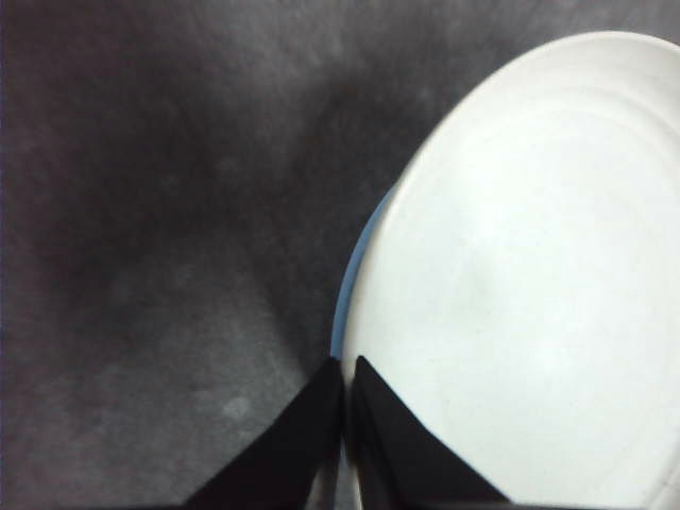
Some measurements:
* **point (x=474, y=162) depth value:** 14.1 centimeters
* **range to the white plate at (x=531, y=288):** 15.2 centimeters
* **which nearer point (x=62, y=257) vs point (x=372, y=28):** point (x=62, y=257)
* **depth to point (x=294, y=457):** 7.9 centimeters
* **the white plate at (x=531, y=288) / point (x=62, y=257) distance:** 15.5 centimeters
